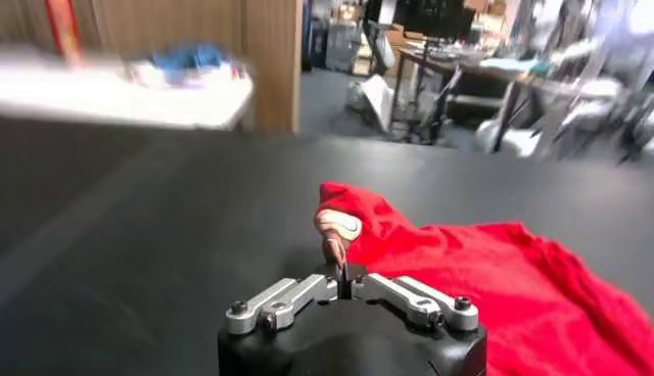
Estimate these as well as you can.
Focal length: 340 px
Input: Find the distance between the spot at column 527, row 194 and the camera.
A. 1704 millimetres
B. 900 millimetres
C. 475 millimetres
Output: C
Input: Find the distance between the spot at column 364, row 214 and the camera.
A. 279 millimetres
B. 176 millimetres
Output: A
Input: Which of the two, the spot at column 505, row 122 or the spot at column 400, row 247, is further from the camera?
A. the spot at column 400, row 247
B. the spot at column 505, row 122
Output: B
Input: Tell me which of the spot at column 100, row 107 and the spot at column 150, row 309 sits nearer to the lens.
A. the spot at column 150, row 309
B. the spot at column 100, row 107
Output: A
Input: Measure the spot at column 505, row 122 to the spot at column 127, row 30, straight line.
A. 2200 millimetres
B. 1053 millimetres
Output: A
